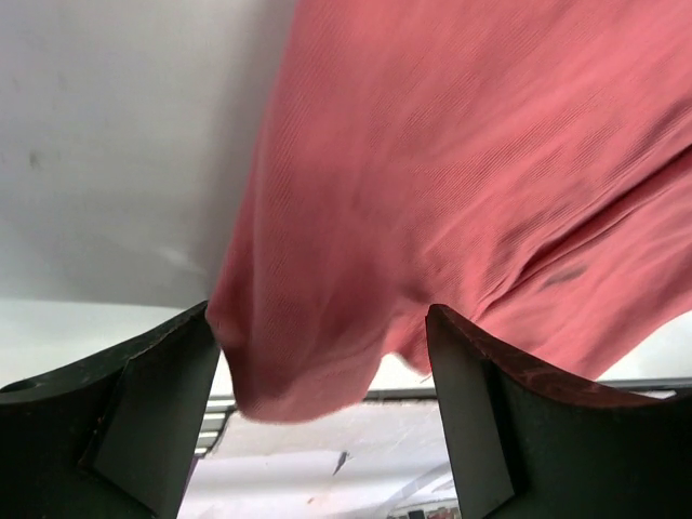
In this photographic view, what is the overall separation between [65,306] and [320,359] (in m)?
0.088

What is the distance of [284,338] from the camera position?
142 mm

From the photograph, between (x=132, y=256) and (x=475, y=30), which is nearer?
(x=475, y=30)

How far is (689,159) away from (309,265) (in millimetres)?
125

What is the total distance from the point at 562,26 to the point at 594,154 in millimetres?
46

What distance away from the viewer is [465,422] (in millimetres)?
103

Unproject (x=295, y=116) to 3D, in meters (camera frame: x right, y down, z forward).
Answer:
(-0.009, -0.032, 0.092)

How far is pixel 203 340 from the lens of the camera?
13.1 cm

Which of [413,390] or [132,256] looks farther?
[413,390]

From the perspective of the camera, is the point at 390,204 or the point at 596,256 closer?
the point at 390,204

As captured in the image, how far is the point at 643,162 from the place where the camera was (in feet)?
0.434

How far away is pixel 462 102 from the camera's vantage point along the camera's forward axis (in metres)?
0.103

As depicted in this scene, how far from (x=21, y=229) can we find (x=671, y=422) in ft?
0.450

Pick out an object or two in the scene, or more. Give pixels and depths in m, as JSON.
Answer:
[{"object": "rose-red t-shirt", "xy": [433, 162], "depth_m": 0.115}]

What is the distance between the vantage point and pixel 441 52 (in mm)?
94

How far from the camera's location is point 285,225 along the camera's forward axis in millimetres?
110

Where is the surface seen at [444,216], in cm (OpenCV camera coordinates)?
(3.3, -1.4, 13.0)

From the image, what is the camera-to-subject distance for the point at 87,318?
0.471 feet
